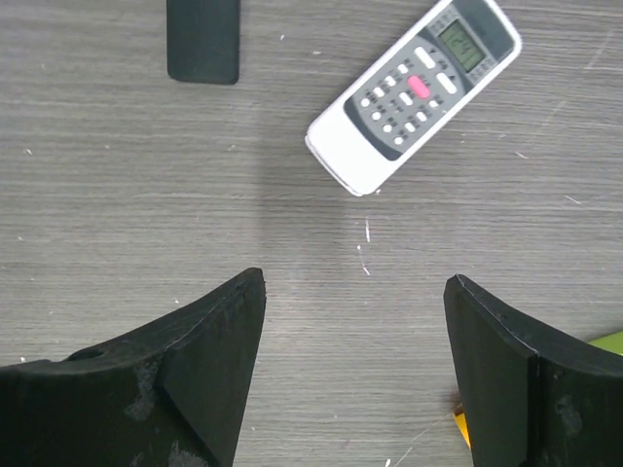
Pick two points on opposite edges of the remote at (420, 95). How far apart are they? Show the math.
True span ≈ 5.2 cm
Endpoints: (383, 56), (445, 122)
Span in the image = √((445 - 383)² + (122 - 56)²) = 91 px
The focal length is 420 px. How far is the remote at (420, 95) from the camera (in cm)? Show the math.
Depth = focal length × true span / span in the image = 420 × 5.2 / 91 = 24.0 cm
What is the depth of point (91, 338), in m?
0.27
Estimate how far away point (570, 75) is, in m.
0.27
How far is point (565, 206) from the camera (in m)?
0.28
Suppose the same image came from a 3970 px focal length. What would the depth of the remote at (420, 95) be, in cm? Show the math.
Depth = focal length × true span / span in the image = 3970 × 5.2 / 91 = 226.9 cm
